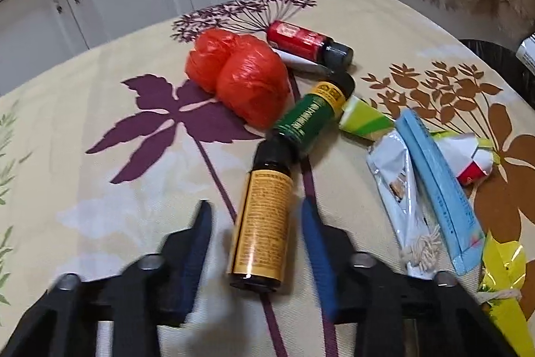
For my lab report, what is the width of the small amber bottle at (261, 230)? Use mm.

approx. 21 mm

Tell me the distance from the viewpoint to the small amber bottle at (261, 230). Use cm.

approx. 11.0 cm

